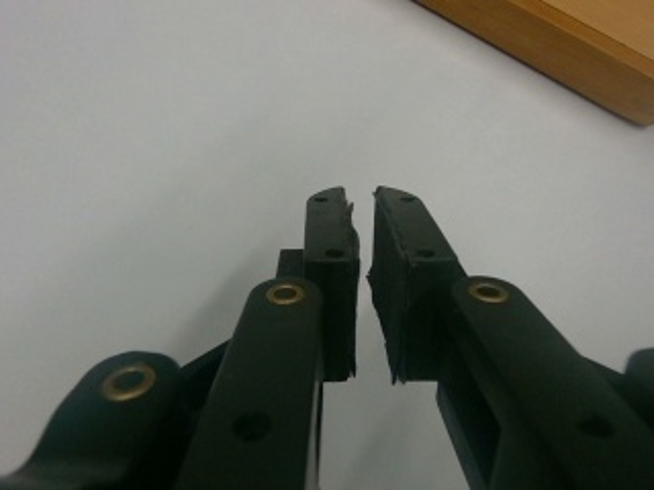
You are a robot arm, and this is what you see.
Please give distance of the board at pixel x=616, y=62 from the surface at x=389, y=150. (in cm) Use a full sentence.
The segment joining the board at pixel x=616, y=62 and the surface at x=389, y=150 has a length of 9.3 cm.
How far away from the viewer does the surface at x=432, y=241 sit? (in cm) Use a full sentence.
Along the camera's viewing axis, the surface at x=432, y=241 is 8.7 cm out.
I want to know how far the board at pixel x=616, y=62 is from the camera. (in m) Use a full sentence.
Looking through the camera, the board at pixel x=616, y=62 is about 0.165 m away.
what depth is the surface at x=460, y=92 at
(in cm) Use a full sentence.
The range from the camera to the surface at x=460, y=92 is 17.6 cm.
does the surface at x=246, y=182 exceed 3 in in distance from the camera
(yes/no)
yes
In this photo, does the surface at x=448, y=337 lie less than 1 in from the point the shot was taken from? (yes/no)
no
